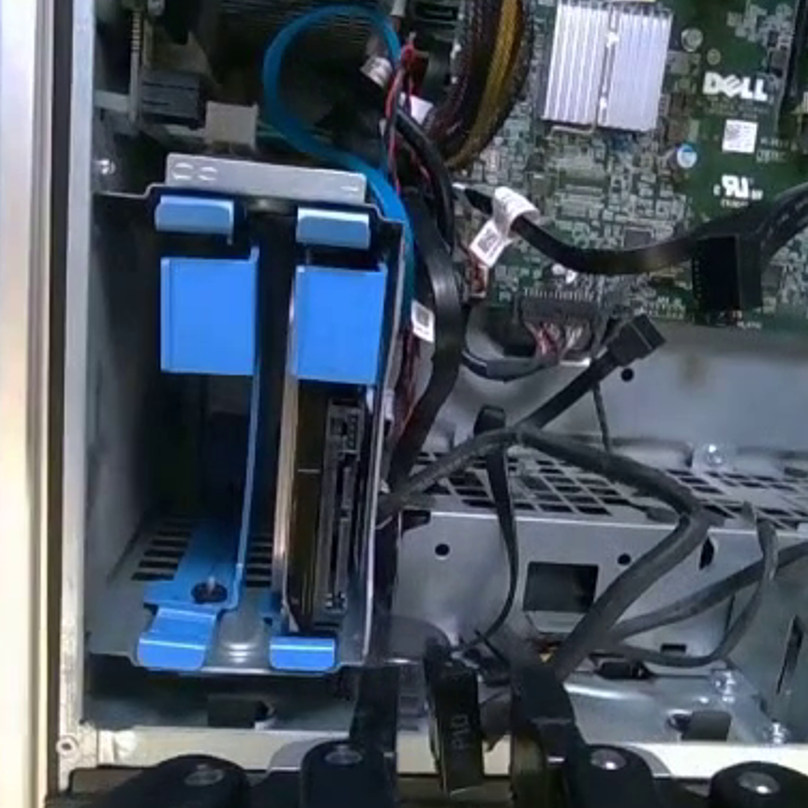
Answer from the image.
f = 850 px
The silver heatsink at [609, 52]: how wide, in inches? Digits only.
1.7

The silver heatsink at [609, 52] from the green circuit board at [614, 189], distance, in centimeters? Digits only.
4.9

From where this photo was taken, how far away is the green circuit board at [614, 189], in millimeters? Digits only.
328

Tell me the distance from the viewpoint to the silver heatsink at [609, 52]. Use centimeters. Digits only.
31.0

